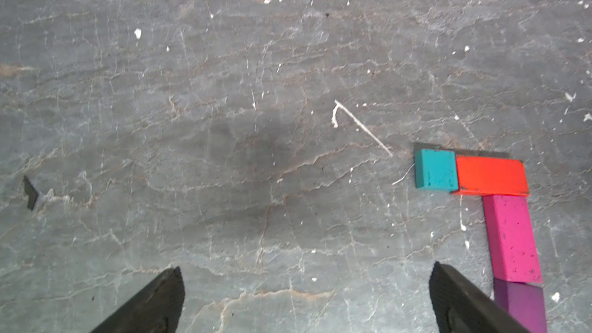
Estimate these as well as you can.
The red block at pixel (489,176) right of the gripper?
yes
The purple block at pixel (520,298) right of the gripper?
yes
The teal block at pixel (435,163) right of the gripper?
yes
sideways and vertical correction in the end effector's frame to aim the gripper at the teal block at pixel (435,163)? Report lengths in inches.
right 4 inches; down 1 inch
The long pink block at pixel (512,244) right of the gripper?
yes
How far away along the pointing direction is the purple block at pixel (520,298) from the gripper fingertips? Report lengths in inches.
approximately 2 inches
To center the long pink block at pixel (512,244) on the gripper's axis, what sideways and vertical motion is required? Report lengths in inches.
right 6 inches; down 3 inches
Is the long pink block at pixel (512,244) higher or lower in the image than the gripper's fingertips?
higher
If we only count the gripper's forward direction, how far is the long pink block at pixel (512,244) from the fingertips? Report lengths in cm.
approximately 8 centimetres
